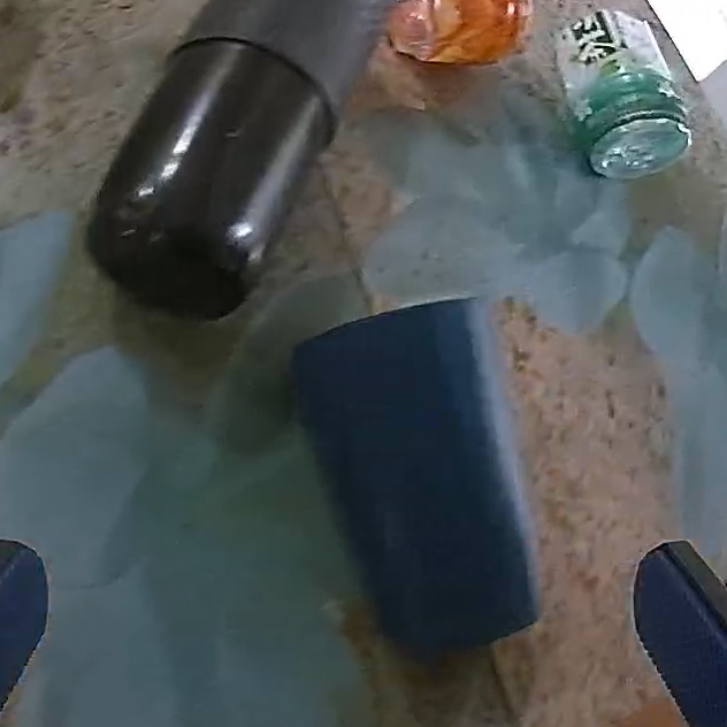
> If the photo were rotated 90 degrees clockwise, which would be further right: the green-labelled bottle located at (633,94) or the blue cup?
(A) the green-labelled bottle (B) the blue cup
A
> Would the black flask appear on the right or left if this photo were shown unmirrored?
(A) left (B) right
A
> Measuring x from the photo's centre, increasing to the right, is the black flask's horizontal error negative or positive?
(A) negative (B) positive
A
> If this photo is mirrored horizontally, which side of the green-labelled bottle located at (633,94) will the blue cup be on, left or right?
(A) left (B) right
B
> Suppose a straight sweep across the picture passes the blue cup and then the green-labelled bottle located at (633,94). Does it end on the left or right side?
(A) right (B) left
A
